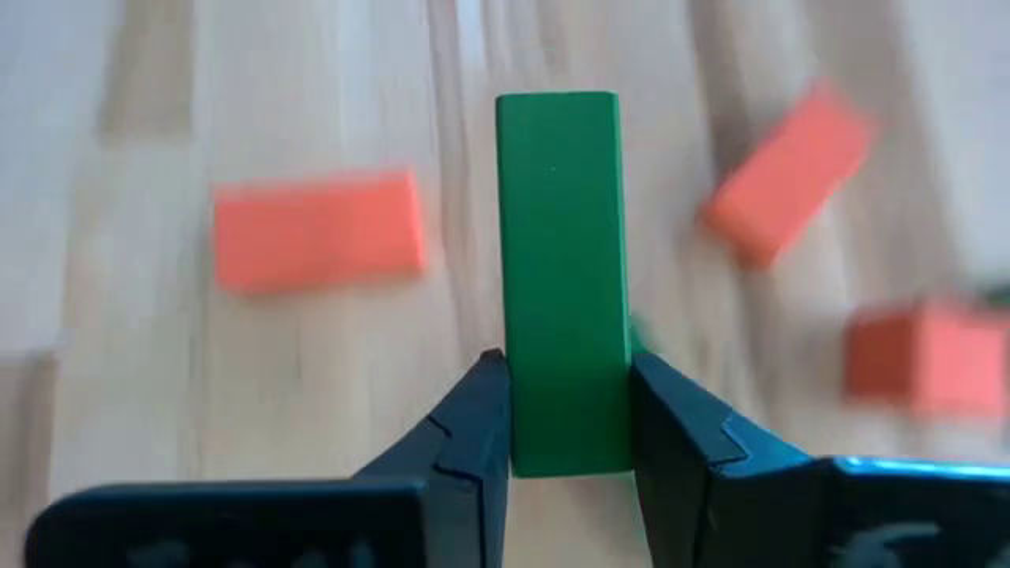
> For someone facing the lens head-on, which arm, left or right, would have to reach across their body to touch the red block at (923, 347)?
right
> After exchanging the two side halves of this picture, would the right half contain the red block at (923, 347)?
no
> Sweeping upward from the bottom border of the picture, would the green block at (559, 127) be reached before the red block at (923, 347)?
no
